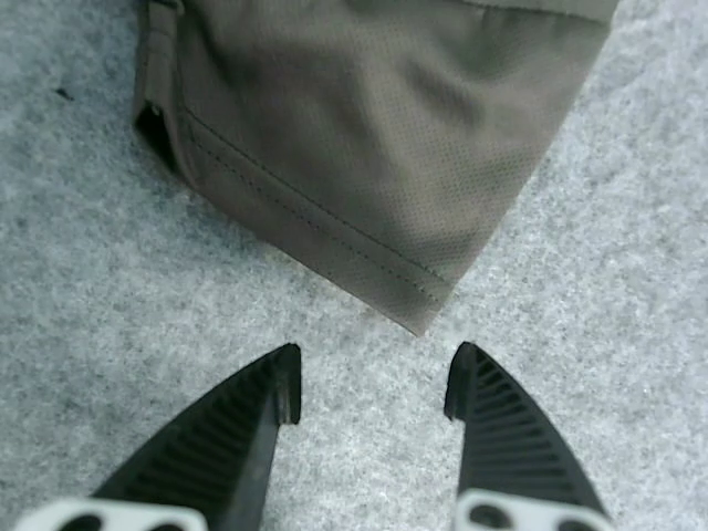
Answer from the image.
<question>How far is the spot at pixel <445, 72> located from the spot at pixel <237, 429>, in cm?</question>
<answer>11.7</answer>
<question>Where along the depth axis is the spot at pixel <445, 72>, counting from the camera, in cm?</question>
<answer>15.3</answer>
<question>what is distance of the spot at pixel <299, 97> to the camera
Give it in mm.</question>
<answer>152</answer>
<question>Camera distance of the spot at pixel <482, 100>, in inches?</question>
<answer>6.1</answer>
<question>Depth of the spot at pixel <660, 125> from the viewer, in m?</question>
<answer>0.182</answer>
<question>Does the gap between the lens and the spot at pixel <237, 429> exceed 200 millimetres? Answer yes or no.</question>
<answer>No</answer>
